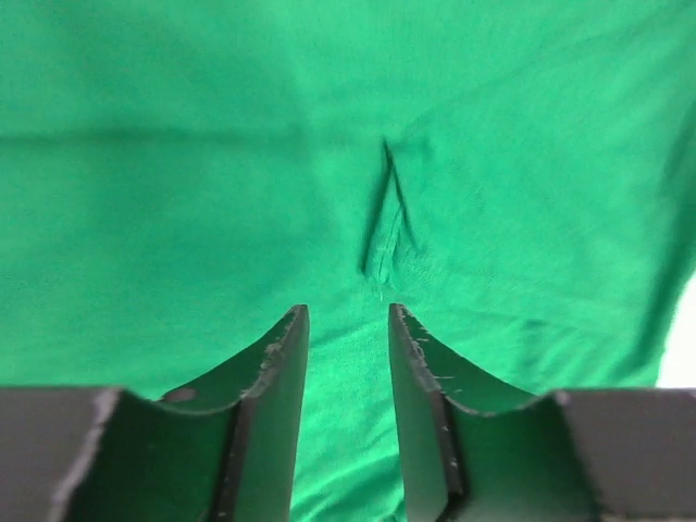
### What's the horizontal offset of the green fabric located at (476, 162) from the tool tip in this view? Answer in cm.
right 7cm

### If we only count the gripper's forward direction, how far is the green fabric located at (476, 162) from the fingertips? Answer in cm.
10cm

